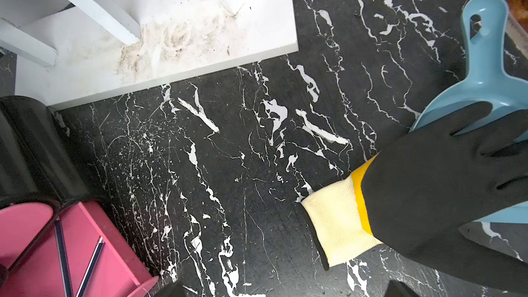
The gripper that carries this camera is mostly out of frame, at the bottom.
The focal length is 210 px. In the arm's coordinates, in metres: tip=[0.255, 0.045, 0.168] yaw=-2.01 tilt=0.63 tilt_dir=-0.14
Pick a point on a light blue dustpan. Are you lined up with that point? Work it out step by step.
Light blue dustpan: pixel (493, 82)
Going straight down, the gripper lands at: (315, 239)
Offset right in the image: about 0.175 m
Offset up in the image: about 0.147 m
Image right, in the arm's axes = (cos(yaw), sin(yaw)) = (cos(-2.01), sin(-2.01)) = (-0.425, -0.905)
Image up, in the arm's axes = (-sin(yaw), cos(yaw)) = (0.905, -0.425)
Move = offset right * image right + offset up * image up = 0.175 * (-0.425, -0.905) + 0.147 * (0.905, -0.425) = (0.059, -0.221) m
Target = tip + move = (0.255, 0.045) + (0.059, -0.221) = (0.314, -0.176) m
Length of the move = sqrt(0.059^2 + (-0.221)^2) = 0.229 m
Lined up (within 0.02 m)? 0.229 >= 0.02, so no
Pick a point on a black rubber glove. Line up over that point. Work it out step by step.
Black rubber glove: pixel (436, 192)
Going straight down, the gripper lands at: (315, 239)
Offset right in the image: about 0.115 m
Offset up in the image: about 0.047 m
Image right, in the arm's axes = (cos(yaw), sin(yaw)) = (cos(-2.01), sin(-2.01)) = (-0.425, -0.905)
Image up, in the arm's axes = (-sin(yaw), cos(yaw)) = (0.905, -0.425)
Move = offset right * image right + offset up * image up = 0.115 * (-0.425, -0.905) + 0.047 * (0.905, -0.425) = (-0.006, -0.124) m
Target = tip + move = (0.255, 0.045) + (-0.006, -0.124) = (0.249, -0.079) m
Length of the move = sqrt((-0.006)^2 + (-0.124)^2) = 0.124 m
Lined up already (within 0.02 m)? 0.124 >= 0.02, so no
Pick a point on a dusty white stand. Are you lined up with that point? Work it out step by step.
Dusty white stand: pixel (174, 42)
Going straight down, the gripper lands at: (315, 239)
Offset right in the image: about -0.193 m
Offset up in the image: about 0.242 m
Image right, in the arm's axes = (cos(yaw), sin(yaw)) = (cos(-2.01), sin(-2.01)) = (-0.425, -0.905)
Image up, in the arm's axes = (-sin(yaw), cos(yaw)) = (0.905, -0.425)
Move = offset right * image right + offset up * image up = -0.193 * (-0.425, -0.905) + 0.242 * (0.905, -0.425) = (0.301, 0.072) m
Target = tip + move = (0.255, 0.045) + (0.301, 0.072) = (0.556, 0.117) m
Length of the move = sqrt(0.301^2 + 0.072^2) = 0.309 m
Lined up (within 0.02 m)? 0.309 >= 0.02, so no
